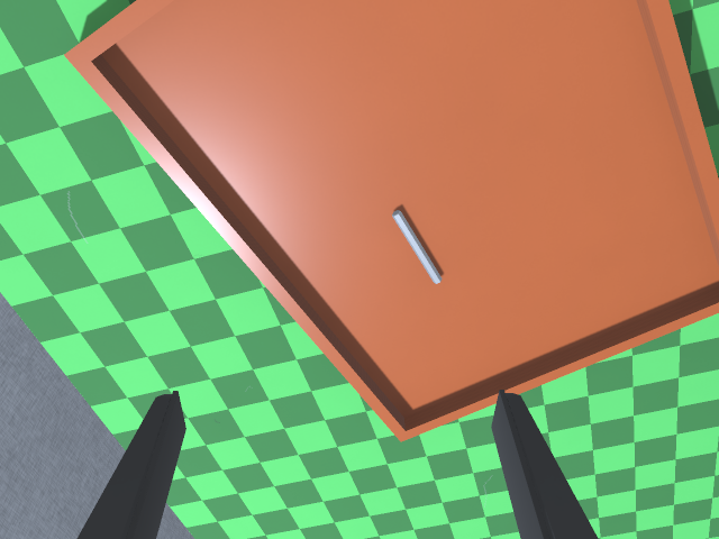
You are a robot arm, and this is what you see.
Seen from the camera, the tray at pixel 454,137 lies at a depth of 7.4 in.
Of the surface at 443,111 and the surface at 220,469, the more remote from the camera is the surface at 220,469.
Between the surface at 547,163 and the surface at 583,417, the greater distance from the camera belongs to the surface at 583,417.
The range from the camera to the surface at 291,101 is 7.1 in.
